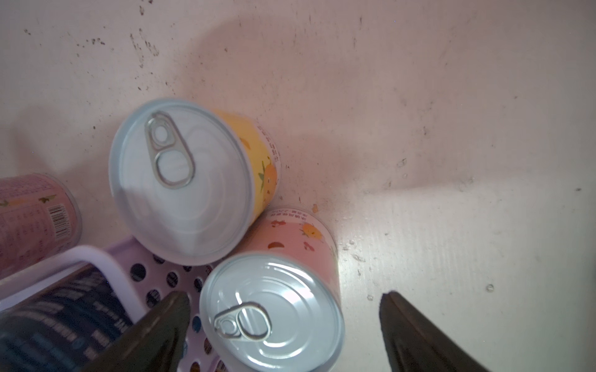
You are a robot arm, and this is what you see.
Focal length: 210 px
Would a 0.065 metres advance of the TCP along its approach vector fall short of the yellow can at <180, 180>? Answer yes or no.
no

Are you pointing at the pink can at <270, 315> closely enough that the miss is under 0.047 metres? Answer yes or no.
yes

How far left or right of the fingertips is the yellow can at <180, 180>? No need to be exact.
0.05 metres to the left

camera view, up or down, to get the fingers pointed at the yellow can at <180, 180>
up

